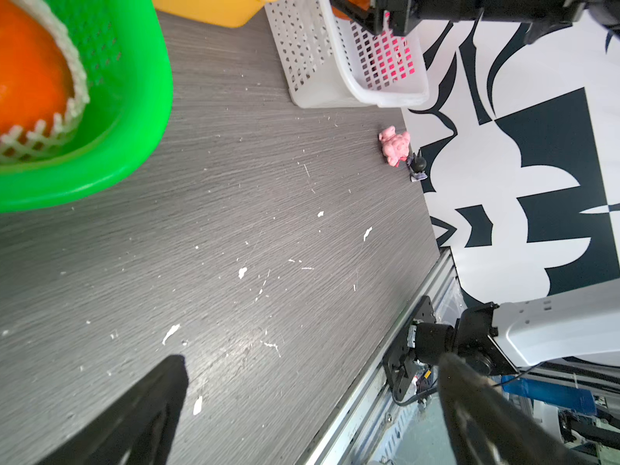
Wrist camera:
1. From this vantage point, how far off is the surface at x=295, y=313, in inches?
11.7 inches.
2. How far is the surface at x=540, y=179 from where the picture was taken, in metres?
0.545 metres.
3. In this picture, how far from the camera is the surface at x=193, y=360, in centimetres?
21.2 centimetres.
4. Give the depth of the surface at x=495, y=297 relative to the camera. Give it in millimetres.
680 millimetres.
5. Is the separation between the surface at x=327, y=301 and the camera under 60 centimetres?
Yes.
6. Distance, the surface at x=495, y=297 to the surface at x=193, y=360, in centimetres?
73.7 centimetres.
